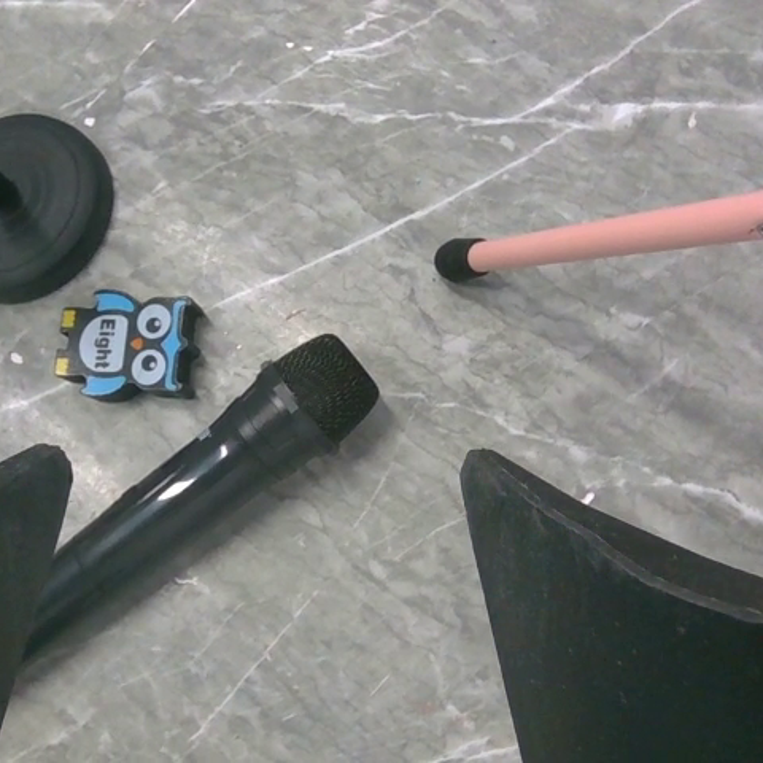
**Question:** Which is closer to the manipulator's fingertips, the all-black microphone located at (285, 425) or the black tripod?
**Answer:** The answer is the all-black microphone.

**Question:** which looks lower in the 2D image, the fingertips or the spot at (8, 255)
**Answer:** The fingertips are lower in the 2D image.

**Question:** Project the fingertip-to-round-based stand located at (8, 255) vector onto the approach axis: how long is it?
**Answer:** About 20.6 centimeters.

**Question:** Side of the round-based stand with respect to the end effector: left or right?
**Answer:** Left, as far as I can tell.

